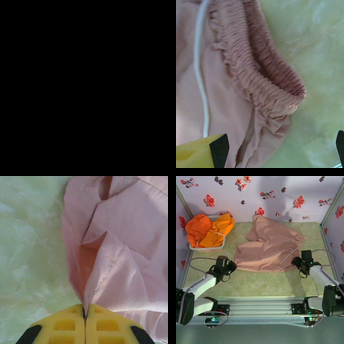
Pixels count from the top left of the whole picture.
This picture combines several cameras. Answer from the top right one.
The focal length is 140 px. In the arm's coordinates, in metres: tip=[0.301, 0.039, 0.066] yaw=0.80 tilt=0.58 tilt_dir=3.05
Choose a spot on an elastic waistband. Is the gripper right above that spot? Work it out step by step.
Elastic waistband: at (268, 95)
Where the gripper would land: (301, 120)
Offset right in the picture ≈ -0.018 m
Offset up in the picture ≈ 0.029 m
Picture right, in the arm's axes = (cos(yaw), sin(yaw)) = (cos(0.80), sin(0.80)) = (0.697, 0.717)
Picture up, in the arm's axes = (-sin(yaw), cos(yaw)) = (-0.717, 0.697)
Move = offset right × picture right + offset up × picture up = -0.018 × (0.697, 0.717) + 0.029 × (-0.717, 0.697) = (-0.033, 0.007) m
Target = tip + move = (0.301, 0.039) + (-0.033, 0.007) = (0.268, 0.046) m
Distance to move = √((-0.033)² + 0.007²) = 0.034 m
Lined up (within 0.02 m)? 0.034 ≥ 0.02, so no
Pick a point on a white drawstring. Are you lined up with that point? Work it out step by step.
White drawstring: at (201, 88)
Where the gripper would land: (301, 120)
Offset right in the picture ≈ -0.119 m
Offset up in the picture ≈ 0.035 m
Picture right, in the arm's axes = (cos(yaw), sin(yaw)) = (cos(0.80), sin(0.80)) = (0.697, 0.717)
Picture up, in the arm's axes = (-sin(yaw), cos(yaw)) = (-0.717, 0.697)
Move = offset right × picture right + offset up × picture up = -0.119 × (0.697, 0.717) + 0.035 × (-0.717, 0.697) = (-0.108, -0.061) m
Target = tip + move = (0.301, 0.039) + (-0.108, -0.061) = (0.193, -0.022) m
Distance to move = √((-0.108)² + (-0.061)²) = 0.124 m
Lined up (within 0.02 m)? 0.124 ≥ 0.02, so no
